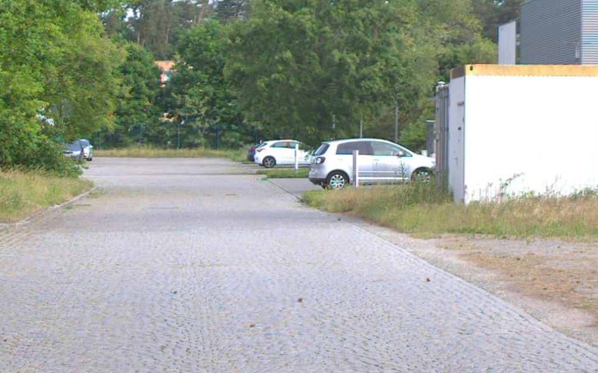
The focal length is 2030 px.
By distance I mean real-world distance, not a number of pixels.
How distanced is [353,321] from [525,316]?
1.66m

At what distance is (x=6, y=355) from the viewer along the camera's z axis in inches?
559

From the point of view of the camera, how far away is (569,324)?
17117 millimetres

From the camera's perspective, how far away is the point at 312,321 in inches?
662

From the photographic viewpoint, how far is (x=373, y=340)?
15.4 m

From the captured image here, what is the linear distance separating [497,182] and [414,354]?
72.2 ft

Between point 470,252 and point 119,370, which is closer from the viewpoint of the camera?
point 119,370

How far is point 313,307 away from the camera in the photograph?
1824 cm

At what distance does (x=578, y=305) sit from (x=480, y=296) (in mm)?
1089

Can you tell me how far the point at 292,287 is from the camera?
796 inches

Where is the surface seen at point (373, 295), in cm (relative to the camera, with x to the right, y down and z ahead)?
(71, 104, 1965)

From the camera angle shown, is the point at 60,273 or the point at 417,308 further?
the point at 60,273

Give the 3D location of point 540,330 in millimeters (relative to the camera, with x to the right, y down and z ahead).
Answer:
(1948, 1156, 16556)

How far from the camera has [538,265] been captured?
80.4ft

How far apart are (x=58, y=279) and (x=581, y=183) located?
1626cm

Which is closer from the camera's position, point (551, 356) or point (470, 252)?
point (551, 356)

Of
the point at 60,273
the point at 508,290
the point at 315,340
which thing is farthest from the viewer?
the point at 60,273

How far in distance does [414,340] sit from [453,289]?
16.3 ft

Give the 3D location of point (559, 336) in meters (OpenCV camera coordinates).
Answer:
(2.03, 1.17, 16.03)

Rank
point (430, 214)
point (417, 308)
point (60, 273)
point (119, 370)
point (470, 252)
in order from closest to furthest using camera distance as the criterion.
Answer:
1. point (119, 370)
2. point (417, 308)
3. point (60, 273)
4. point (470, 252)
5. point (430, 214)

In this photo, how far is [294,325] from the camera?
16.6 meters

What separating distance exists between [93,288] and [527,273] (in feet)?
18.8

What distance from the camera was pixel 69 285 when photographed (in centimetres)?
2085
